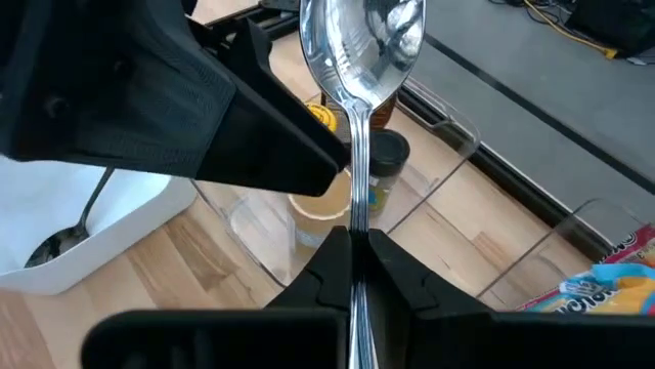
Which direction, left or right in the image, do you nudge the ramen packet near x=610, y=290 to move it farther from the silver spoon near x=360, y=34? right
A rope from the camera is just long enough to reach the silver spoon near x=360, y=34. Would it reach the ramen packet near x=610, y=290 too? no
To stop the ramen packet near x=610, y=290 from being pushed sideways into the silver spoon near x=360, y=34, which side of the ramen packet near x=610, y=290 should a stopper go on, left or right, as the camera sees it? left
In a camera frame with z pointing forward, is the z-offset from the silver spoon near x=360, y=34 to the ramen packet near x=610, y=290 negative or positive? positive
